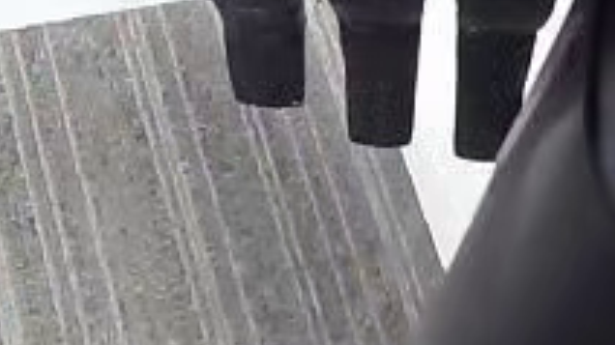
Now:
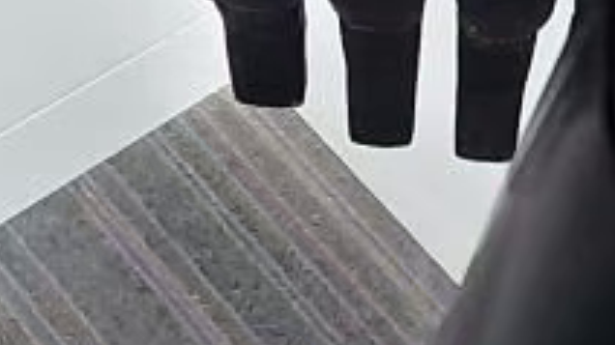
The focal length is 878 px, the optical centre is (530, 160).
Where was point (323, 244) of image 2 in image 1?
[325, 164]
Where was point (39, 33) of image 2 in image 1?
out of view
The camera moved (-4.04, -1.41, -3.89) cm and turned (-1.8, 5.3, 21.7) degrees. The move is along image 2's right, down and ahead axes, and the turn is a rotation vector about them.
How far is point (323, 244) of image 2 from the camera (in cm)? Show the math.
Same point in image 1: (325, 164)
Lens distortion: small
Corrected for the turn = (325, 164) rotated by (1.8, -5.3, -21.7) degrees = (251, 230)
Disparity in x = 251 − 323 = -72 px
Pixels from centre = 251 − 530 = -279 px
Depth = (focal length × move right − pixels from centre × move ahead) / disparity = (878 × (-4.04) − (-279) × (-3.89)) / (-72) = (-3547.12 − 1085.31) / (-72) = -4632.43 / (-72) = 64.3 cm
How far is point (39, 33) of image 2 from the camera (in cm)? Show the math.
Same point in image 1: out of view, so can't triangulate
Depth ≈ 53.6 cm
